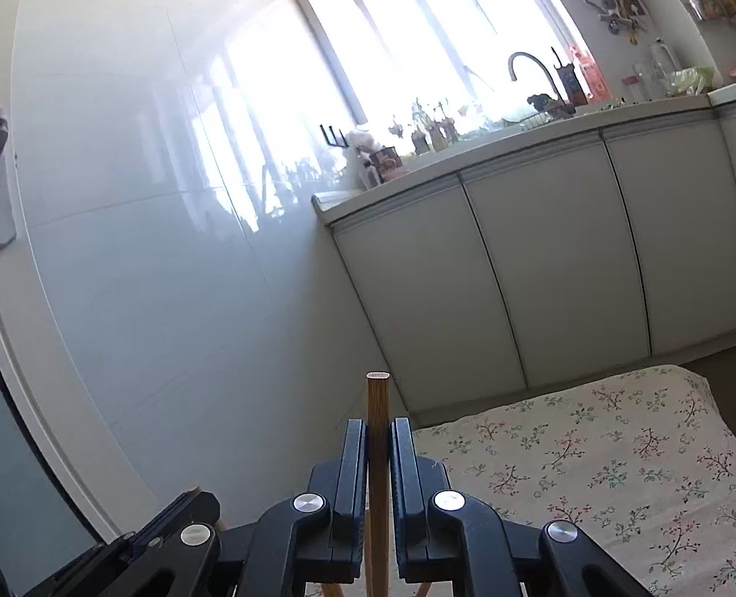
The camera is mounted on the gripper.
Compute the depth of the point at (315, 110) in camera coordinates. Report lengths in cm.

Approximately 124.5 centimetres

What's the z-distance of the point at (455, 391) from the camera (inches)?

Approximately 42.7 inches

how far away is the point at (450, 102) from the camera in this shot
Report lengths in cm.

Approximately 140.5 centimetres

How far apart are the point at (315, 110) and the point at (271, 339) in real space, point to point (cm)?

Approximately 94.6 centimetres

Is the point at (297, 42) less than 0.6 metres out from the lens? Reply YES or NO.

NO

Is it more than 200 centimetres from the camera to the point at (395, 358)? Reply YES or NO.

NO

